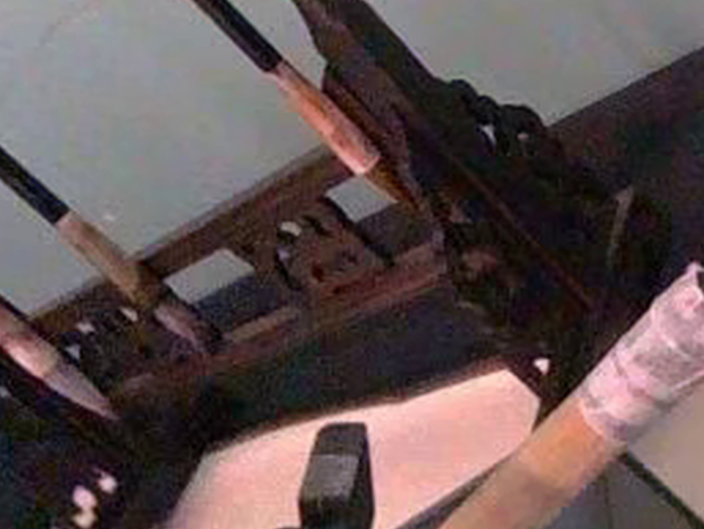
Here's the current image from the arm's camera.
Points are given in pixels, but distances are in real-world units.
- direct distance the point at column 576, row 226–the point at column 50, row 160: 42.2 cm
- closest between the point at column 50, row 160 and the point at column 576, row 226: The point at column 576, row 226
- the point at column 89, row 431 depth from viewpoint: 48.6 cm
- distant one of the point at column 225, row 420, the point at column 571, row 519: The point at column 225, row 420
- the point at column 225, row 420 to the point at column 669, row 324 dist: 37.8 cm
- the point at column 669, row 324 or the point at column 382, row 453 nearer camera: The point at column 669, row 324
